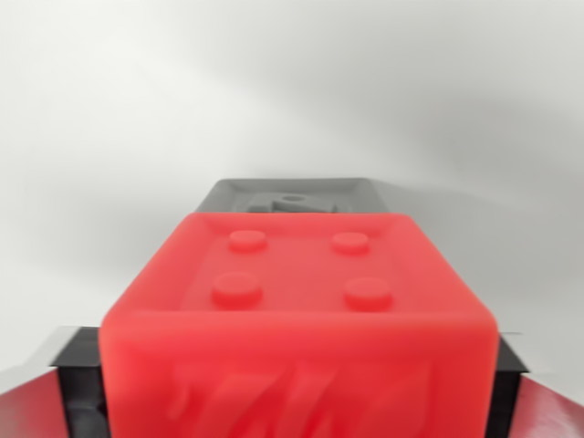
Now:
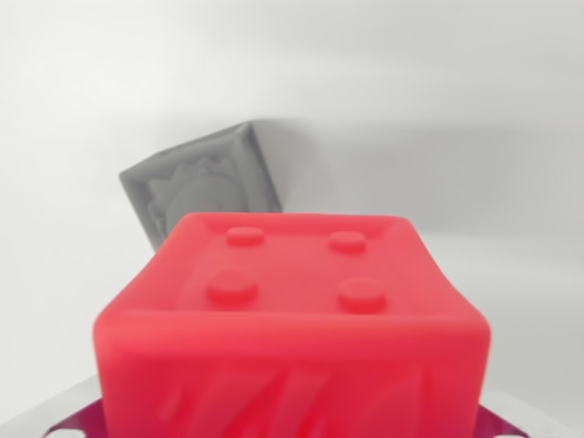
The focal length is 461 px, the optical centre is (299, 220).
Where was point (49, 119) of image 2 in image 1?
[79, 78]
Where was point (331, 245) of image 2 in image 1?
moved
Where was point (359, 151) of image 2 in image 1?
[503, 266]
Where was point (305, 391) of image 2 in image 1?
moved
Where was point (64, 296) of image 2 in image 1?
[13, 328]
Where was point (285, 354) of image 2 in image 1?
moved
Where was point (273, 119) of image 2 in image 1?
[403, 187]
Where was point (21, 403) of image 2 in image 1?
out of view
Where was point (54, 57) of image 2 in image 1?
out of view
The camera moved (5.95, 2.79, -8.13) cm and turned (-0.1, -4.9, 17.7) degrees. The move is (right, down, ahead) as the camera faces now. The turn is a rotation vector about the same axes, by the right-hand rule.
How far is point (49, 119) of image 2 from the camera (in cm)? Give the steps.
In image 1: (79, 78)
Lens distortion: small
With the camera's turn undone = (79, 78) rotated by (0.1, 4.9, -17.7) degrees = (94, 148)
Parallax in x = 94 − 49 = 45 px
Pixels from centre = 94 − 299 = -205 px
Depth = (focal length × move right − pixels from centre × move ahead) ÷ parallax = (461 × 5.95 − (-205) × (-8.13)) ÷ 45 = (2742.95 − 1666.65) ÷ 45 = 1076.3 ÷ 45 = 23.9 cm
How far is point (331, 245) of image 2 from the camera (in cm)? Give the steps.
In image 1: it moved, so can't triangulate
Estimated depth ≈ 9.1 cm
